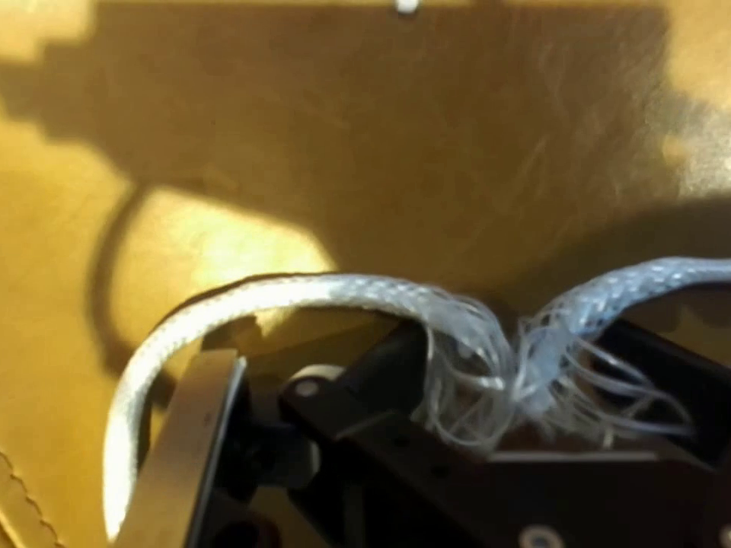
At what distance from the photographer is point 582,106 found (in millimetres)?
138

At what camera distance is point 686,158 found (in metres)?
0.142

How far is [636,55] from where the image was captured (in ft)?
0.444

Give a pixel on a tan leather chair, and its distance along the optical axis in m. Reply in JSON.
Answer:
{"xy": [15, 259], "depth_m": 0.136}

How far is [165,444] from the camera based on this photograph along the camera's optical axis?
9.8cm

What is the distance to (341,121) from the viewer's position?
0.445 feet

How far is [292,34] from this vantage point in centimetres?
13.0

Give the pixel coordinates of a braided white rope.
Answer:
(289, 294)

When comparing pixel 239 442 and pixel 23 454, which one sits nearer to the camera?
pixel 239 442

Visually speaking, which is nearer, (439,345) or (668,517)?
(668,517)

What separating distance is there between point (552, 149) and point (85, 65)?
0.363 feet

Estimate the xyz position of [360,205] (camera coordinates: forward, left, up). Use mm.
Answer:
(140, 1, 17)

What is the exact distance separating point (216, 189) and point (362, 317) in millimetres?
48

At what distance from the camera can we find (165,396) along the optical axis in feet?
0.481

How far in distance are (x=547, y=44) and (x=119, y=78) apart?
10.0 centimetres

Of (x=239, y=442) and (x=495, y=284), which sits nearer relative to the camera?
(x=239, y=442)

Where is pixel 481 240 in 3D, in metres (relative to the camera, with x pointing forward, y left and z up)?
(0.144, -0.030, 0.009)

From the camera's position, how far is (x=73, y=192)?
0.441 ft

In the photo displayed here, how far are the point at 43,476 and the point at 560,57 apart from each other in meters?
0.166
